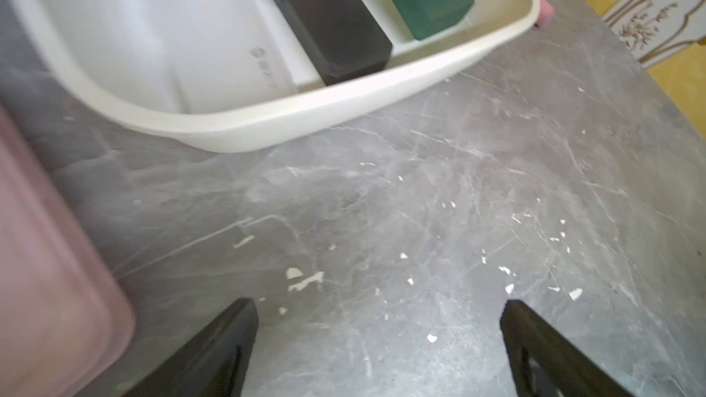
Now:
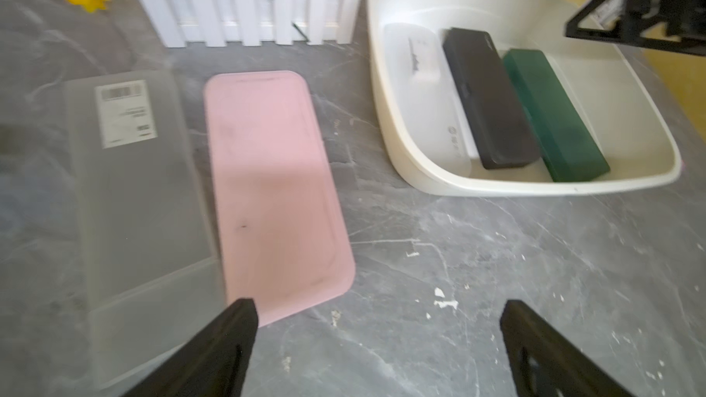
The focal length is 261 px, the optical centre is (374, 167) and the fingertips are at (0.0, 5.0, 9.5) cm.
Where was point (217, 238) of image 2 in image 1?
out of view
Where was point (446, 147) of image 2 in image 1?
[253, 80]
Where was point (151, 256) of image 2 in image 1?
out of view
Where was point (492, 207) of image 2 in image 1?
[350, 134]
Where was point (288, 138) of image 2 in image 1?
out of view
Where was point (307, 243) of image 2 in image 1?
out of view
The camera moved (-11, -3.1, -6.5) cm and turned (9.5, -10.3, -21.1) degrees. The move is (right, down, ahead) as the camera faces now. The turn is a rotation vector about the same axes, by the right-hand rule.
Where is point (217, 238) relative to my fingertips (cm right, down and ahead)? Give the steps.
Match in image 1: out of view, so can't triangulate
Depth ≈ 20.1 cm
Right of the camera ≈ -12.2 cm
Down from the camera ≈ 5.2 cm
From the fingertips = (right, down, depth) − fingertips = (-12.2, 5.2, 20.1) − (0.0, 5.0, 9.5) = (-12.2, 0.2, 10.6) cm
Would the fingertips close on that exact spot? no
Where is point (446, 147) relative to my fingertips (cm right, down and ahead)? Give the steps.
Match in image 1: (253, 80)
Lens distortion: small
With the camera's turn undone = (253, 80) rotated by (-9.5, 10.3, 21.1) degrees = (337, 103)
Parallax in x = 337 − 446 = -109 px
Pixels from centre = 337 − 374 = -37 px
Depth = (focal length × move right − pixels from centre × move ahead) ÷ parallax = (261 × (-11) − (-37) × (-6.5)) ÷ (-109) = (-2871 − 240.5) ÷ (-109) = -3111.5 ÷ (-109) = 28.5 cm
Right of the camera ≈ 7.8 cm
Down from the camera ≈ -2.0 cm
From the fingertips = (right, down, depth) − fingertips = (7.8, -2.0, 28.5) − (0.0, 5.0, 9.5) = (7.8, -7.0, 19.0) cm
Would the fingertips close on that exact spot? no
